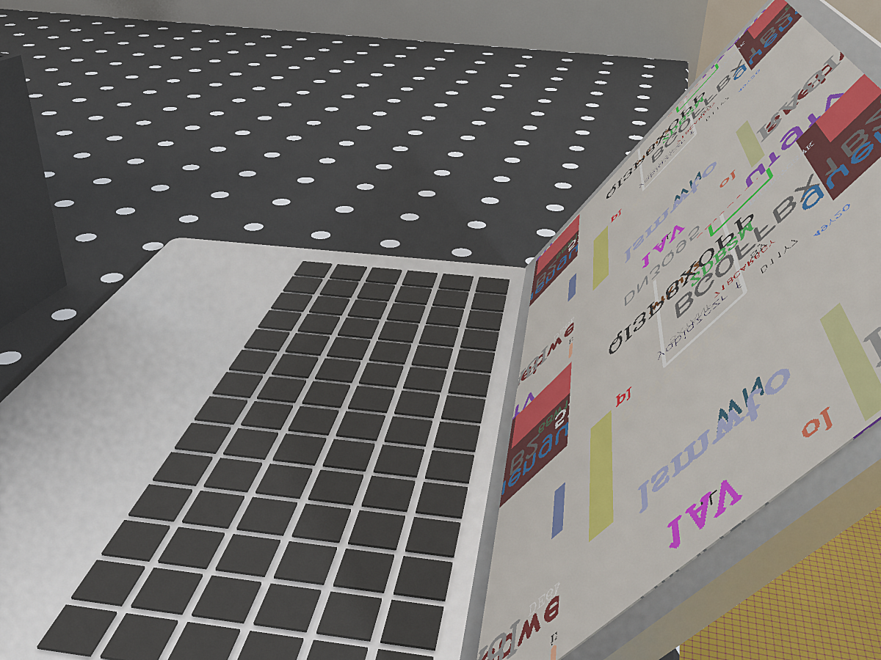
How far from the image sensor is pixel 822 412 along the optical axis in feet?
0.593

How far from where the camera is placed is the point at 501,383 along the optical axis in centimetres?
38.1

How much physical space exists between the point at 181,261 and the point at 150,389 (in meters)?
0.125

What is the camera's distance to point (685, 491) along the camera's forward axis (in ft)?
0.677

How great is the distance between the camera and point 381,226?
558 mm

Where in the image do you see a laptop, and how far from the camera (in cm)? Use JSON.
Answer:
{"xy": [481, 409], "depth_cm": 36.2}

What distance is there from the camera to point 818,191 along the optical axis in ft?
0.796

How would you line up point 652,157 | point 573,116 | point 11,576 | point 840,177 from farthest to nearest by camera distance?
point 573,116 → point 652,157 → point 11,576 → point 840,177

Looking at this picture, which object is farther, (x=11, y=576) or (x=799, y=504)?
(x=11, y=576)

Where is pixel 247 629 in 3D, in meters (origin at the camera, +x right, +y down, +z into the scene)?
(-0.056, 0.088, 0.262)

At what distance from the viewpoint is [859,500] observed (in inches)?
6.46

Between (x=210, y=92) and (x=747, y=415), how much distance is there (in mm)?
720

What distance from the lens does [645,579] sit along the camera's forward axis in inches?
7.80

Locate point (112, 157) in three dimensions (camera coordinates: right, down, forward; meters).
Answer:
(-0.241, -0.127, 0.659)

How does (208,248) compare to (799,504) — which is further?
(208,248)

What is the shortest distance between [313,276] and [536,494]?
0.224 meters

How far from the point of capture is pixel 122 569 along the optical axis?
0.920 feet

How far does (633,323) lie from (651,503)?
9.4 cm
